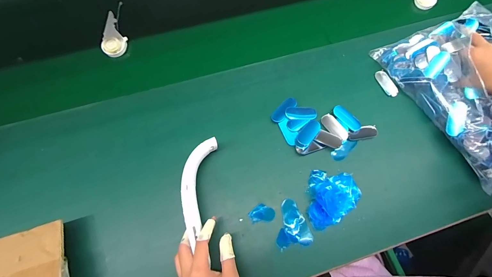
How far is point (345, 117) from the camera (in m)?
0.472
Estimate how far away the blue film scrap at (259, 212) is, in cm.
42.2
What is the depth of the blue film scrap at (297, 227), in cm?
41.5
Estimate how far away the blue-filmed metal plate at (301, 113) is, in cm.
47.2
